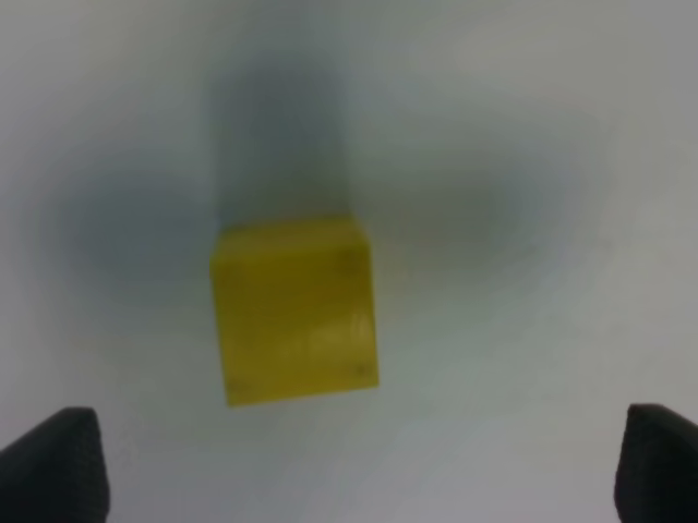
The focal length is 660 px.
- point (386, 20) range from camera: 0.199 metres.
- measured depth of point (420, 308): 0.218 metres.
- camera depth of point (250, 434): 0.222 metres.
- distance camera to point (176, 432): 0.220 metres.
